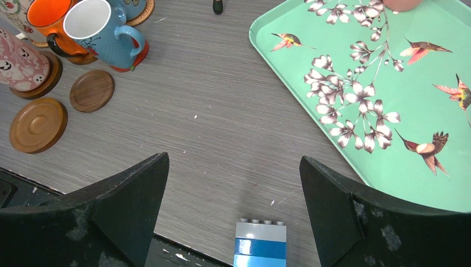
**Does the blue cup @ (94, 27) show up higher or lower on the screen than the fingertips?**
In the image, the blue cup @ (94, 27) appears higher than the fingertips.

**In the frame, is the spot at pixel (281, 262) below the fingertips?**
Yes.

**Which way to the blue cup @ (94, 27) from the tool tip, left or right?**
My answer: left.

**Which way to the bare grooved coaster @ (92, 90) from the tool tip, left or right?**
My answer: left.

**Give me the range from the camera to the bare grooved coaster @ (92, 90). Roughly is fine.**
That's 45 cm.

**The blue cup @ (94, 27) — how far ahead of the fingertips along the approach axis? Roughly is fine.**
Looks like 30 cm.

